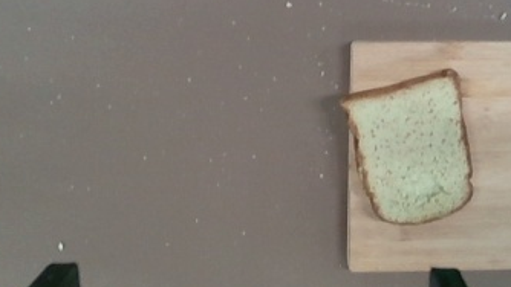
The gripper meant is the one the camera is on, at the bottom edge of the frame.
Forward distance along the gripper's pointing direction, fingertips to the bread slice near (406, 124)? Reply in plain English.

The bread slice near (406, 124): 39.6cm.

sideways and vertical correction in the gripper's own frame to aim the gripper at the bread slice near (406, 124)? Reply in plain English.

Move the gripper 11.6cm to the right and 4.1cm down.

